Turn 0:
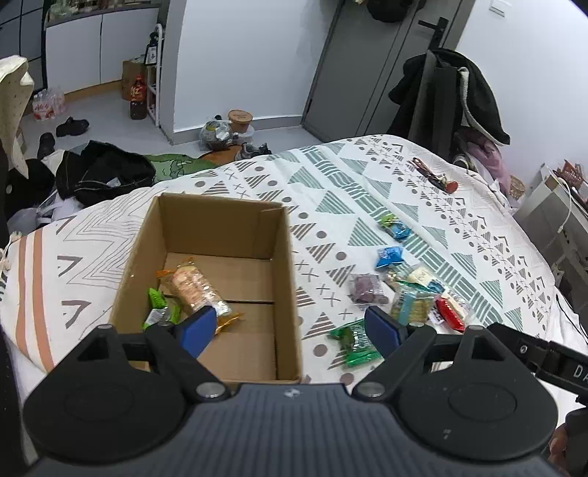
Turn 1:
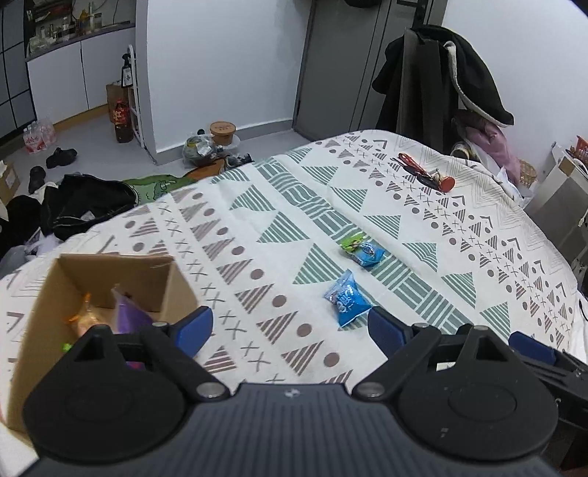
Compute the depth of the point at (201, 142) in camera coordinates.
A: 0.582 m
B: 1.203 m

B

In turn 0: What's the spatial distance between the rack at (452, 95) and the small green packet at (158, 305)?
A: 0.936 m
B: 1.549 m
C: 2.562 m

A

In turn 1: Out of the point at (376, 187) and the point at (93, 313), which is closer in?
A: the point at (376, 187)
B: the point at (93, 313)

B

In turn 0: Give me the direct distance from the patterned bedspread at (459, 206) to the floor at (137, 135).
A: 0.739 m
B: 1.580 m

B

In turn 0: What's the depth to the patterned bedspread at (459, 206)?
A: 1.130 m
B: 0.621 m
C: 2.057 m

B

